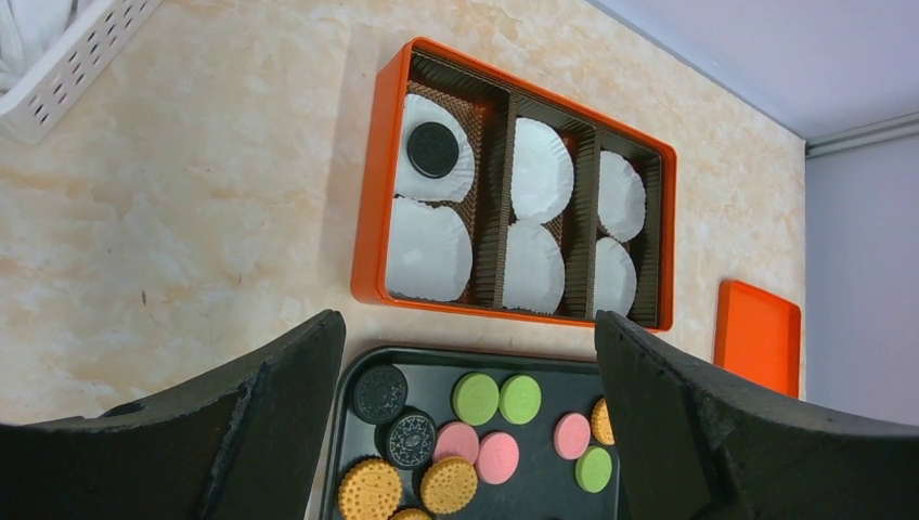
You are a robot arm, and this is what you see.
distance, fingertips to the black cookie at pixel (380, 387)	23.1 cm.
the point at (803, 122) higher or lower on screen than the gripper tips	Higher.
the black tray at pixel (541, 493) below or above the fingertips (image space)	Below.
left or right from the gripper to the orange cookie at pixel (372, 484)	Left.
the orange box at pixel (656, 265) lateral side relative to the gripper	Right.
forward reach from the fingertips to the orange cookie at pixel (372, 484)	1.5 cm.
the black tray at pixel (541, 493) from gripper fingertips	36.8 cm.
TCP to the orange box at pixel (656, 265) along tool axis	23.5 cm.
